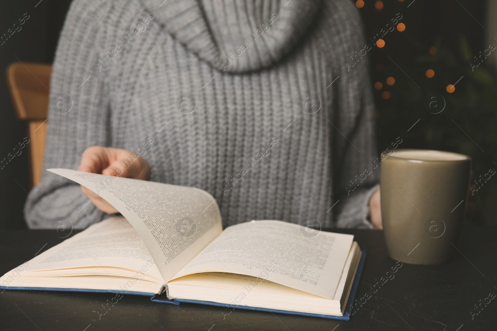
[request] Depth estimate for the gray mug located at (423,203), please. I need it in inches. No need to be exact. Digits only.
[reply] 18
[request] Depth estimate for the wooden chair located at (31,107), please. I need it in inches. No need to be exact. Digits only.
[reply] 35
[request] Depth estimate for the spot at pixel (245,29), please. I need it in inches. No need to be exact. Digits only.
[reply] 28
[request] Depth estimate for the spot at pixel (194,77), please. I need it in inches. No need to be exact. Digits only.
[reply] 27
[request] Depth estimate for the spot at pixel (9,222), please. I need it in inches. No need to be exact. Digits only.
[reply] 42
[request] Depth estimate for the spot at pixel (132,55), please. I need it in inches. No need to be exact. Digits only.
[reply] 28
